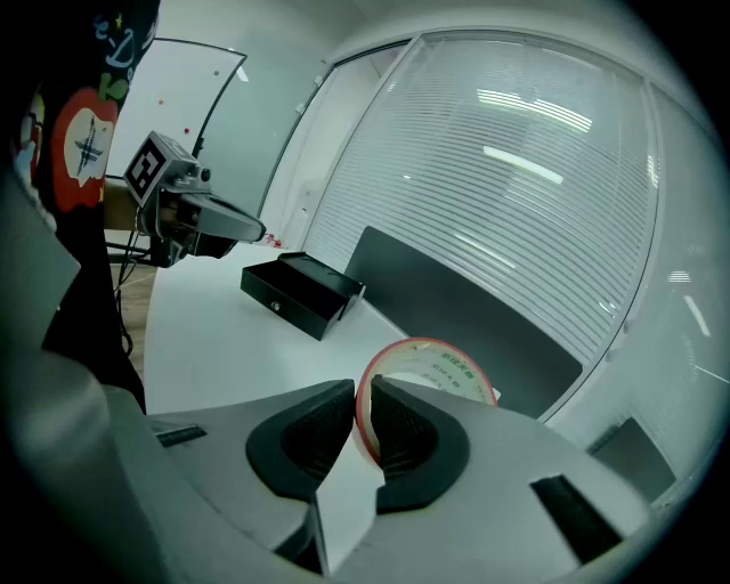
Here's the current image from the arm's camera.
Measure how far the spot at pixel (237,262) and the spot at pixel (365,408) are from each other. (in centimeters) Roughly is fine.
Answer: Estimated: 53 centimeters.
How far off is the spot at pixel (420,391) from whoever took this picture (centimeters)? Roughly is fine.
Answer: It's roughly 8 centimeters from the lens.
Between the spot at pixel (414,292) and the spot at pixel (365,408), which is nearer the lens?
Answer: The spot at pixel (365,408), it seems.
